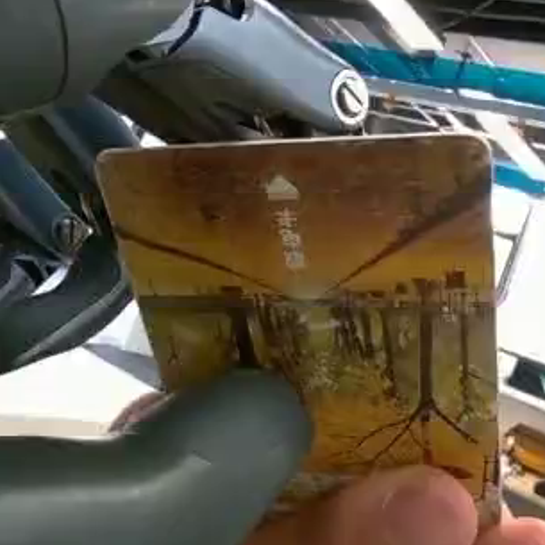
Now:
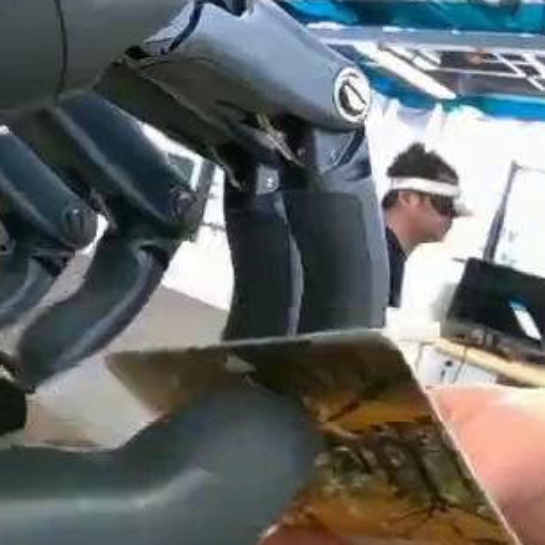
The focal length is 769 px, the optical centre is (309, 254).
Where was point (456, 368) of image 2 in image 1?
hidden
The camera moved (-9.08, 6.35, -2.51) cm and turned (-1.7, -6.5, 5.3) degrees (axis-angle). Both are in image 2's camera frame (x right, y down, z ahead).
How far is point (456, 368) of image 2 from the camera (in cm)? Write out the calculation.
In image 1: hidden, so can't triangulate
Depth: about 281.7 cm
